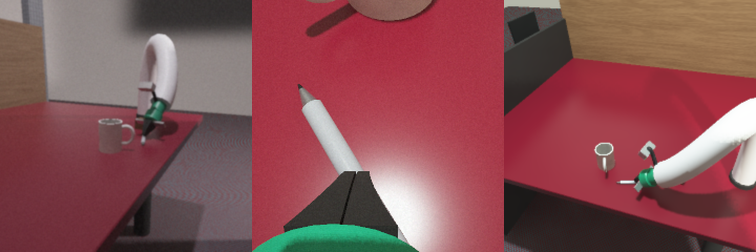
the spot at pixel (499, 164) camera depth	0.16 metres
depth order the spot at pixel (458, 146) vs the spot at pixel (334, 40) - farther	The spot at pixel (334, 40)
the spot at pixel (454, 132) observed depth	0.17 metres
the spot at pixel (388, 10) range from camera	0.19 metres
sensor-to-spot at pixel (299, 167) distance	0.17 metres
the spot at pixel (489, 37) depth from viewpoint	0.19 metres
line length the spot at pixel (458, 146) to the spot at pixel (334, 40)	0.10 metres
